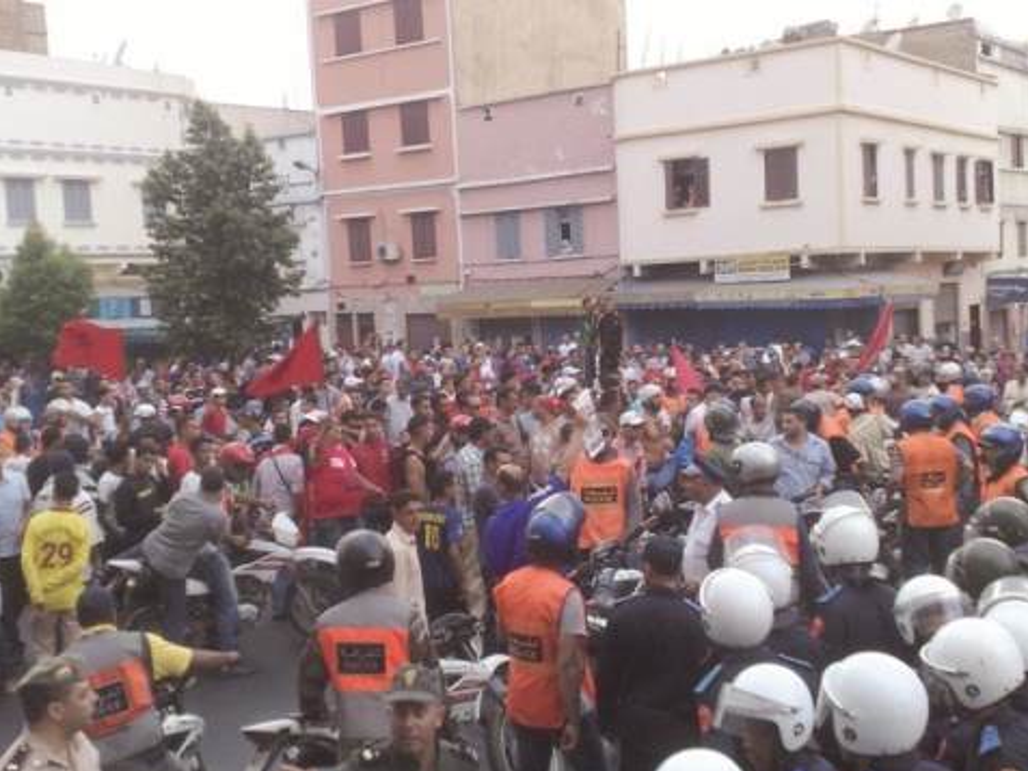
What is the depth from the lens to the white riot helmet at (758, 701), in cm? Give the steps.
Edge pixels: (720, 691), (814, 720)
Real size across the view ≈ 30.5 cm
Size in pixels = √((814 − 720)² + (720 − 691)²) = 98 px
Focal length ≈ 1290 px
Depth = focal length × real size ÷ size in pixels = 1290 × 30.5 ÷ 98 = 401.5 cm
